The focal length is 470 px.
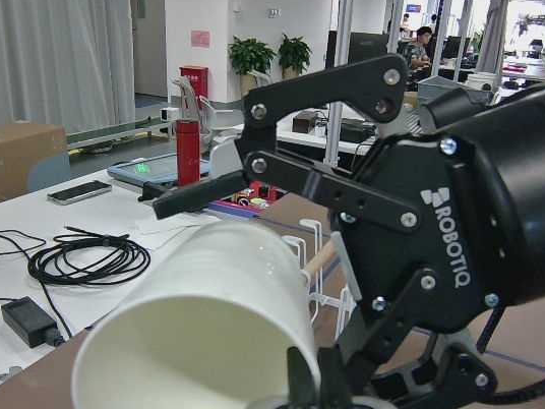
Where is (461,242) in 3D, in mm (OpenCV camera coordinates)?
(72, 14, 177)

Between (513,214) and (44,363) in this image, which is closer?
(513,214)

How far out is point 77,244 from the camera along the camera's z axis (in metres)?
1.043

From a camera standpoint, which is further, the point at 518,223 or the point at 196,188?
the point at 196,188

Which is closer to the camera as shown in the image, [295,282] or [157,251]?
[295,282]

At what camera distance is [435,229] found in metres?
0.177

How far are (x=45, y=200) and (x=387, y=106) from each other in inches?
50.96

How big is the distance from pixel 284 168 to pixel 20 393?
1.753ft

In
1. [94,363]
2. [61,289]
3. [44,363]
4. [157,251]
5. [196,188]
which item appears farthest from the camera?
[157,251]

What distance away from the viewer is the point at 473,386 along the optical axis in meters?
0.187

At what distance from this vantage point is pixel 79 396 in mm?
145

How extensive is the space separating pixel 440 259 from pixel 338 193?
0.048 meters

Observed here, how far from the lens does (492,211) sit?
161mm

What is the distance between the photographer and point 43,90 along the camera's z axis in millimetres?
3841

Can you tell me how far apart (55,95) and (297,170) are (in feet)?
14.028

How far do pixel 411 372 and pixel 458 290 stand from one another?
0.150 ft

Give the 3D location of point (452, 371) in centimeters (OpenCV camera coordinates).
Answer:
(7.2, 6.7, 18.7)

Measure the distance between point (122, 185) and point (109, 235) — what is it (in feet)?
1.132

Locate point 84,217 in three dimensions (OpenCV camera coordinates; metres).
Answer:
(-0.474, 0.032, 1.204)

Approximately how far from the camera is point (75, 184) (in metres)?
1.404

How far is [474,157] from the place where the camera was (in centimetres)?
16.5

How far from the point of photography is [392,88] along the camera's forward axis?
17.1cm

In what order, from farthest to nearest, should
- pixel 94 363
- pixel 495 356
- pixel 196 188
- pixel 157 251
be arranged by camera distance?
pixel 157 251 → pixel 495 356 → pixel 196 188 → pixel 94 363
